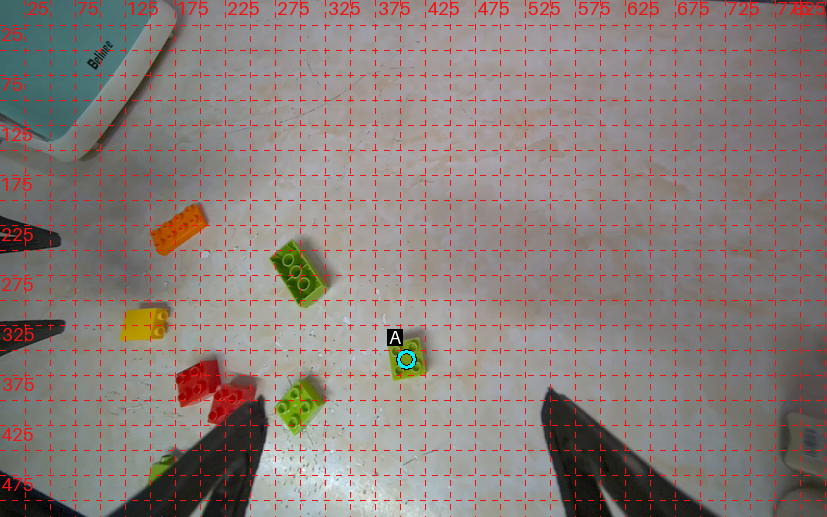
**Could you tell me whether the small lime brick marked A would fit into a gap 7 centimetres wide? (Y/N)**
Y.

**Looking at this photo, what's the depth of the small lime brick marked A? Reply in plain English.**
27.3 centimetres.

